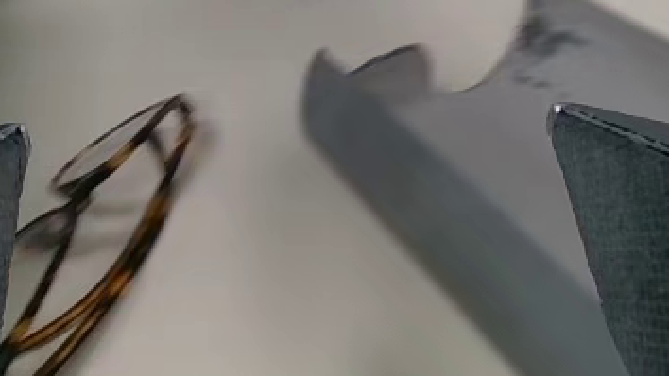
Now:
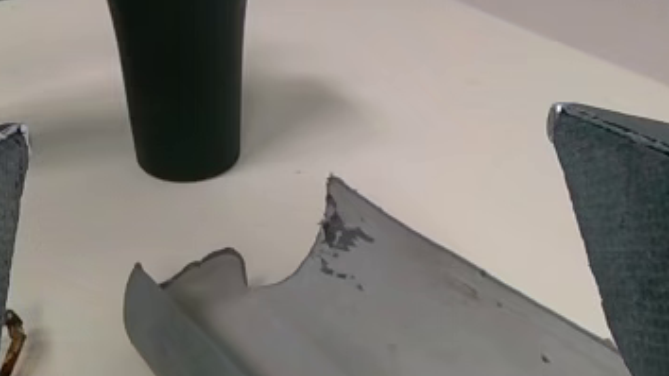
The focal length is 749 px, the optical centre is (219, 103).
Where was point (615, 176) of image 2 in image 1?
on the gripper
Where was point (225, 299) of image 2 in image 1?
[406, 102]
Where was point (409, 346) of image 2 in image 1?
hidden
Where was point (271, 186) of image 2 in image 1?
out of view
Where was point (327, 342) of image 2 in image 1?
[525, 150]
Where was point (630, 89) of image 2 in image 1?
out of view
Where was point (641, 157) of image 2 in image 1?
on the gripper
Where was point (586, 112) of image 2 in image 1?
on the gripper
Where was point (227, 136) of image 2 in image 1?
out of view
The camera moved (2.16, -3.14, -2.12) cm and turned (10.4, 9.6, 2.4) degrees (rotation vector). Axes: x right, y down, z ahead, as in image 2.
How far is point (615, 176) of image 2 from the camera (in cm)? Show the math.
In image 1: it moves with the camera, so can't triangulate
Depth ≈ 8.4 cm
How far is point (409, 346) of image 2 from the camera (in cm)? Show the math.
In image 1: hidden, so can't triangulate
Depth ≈ 27.2 cm
